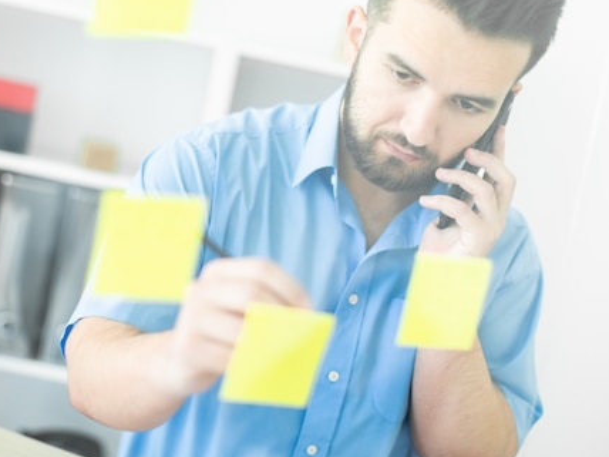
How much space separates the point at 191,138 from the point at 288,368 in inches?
9.7

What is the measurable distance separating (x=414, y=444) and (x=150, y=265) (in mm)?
361

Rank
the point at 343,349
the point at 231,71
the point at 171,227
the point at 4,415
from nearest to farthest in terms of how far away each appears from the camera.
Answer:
the point at 171,227 < the point at 343,349 < the point at 231,71 < the point at 4,415

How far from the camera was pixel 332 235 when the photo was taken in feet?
2.73

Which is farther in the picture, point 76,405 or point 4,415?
point 4,415

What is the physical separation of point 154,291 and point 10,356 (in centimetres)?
71

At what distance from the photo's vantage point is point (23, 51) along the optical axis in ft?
4.01

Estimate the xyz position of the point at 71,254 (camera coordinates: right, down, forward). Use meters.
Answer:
(-0.36, 0.04, 1.28)

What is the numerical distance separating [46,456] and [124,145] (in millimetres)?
566

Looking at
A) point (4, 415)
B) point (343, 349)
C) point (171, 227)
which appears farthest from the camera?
point (4, 415)

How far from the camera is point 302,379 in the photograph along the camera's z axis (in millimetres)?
740

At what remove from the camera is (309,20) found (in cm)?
111

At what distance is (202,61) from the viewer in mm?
1284

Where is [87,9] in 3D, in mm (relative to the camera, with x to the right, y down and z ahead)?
(-350, -354, 1312)

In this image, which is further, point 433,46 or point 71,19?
point 71,19

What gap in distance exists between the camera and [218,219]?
0.78m

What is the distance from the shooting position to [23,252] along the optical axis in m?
1.27

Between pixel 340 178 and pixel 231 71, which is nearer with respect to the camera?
pixel 340 178

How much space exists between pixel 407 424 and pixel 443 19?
1.35ft

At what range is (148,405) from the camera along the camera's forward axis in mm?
751

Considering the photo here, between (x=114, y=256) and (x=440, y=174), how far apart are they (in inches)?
12.8

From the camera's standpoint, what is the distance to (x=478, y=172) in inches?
32.6

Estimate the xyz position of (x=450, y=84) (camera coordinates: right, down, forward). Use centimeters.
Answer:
(14, -13, 77)
